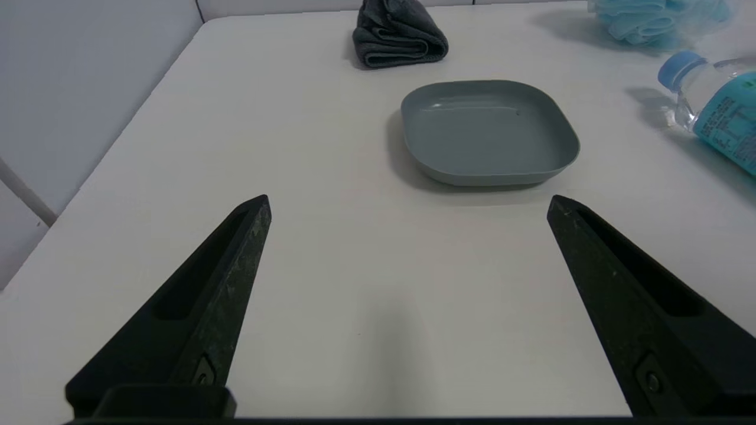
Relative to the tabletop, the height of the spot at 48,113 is 2.1 inches.
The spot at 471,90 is 0.7 inches above the tabletop.
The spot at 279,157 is 0.0 inches above the tabletop.
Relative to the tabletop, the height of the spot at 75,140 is 1.0 inches.
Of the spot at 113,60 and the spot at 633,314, the spot at 633,314 is higher.
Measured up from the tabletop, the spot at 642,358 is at 4.7 inches.
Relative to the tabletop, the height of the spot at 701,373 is 5.2 inches.
